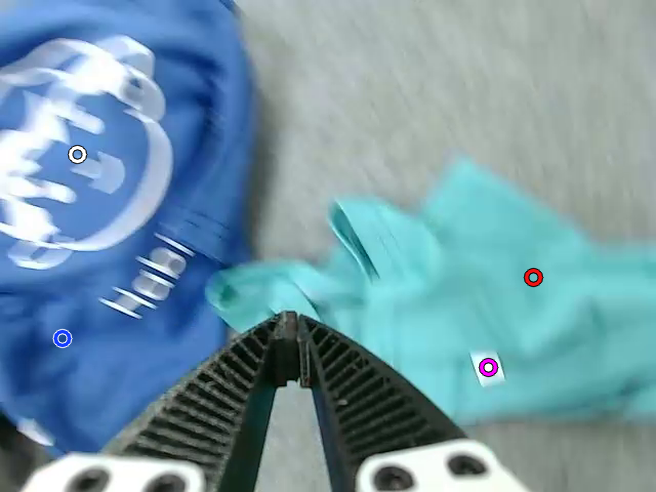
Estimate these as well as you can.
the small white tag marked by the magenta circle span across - 1.6 centimetres
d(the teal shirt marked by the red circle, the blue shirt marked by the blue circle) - 27.3 centimetres
